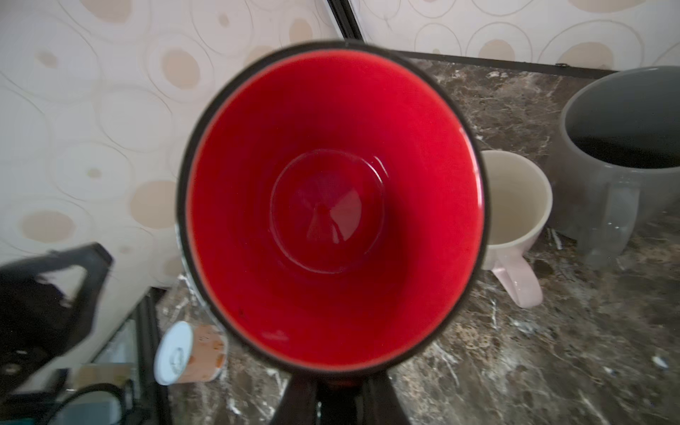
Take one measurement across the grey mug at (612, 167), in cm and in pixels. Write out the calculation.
Physical span: about 12.2 cm
Endpoints: (612, 74), (612, 260)
Span in the image = 260 - 74 = 186 px
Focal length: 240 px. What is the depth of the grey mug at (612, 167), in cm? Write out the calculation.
Depth = focal length * physical span / span in the image = 240 * 12.2 / 186 = 15.7 cm
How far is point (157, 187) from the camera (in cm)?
47.6
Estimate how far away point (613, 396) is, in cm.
18.0
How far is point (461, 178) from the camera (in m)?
0.07
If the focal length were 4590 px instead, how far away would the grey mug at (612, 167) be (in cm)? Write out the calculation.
Depth = focal length * physical span / span in the image = 4590 * 12.2 / 186 = 301.1 cm
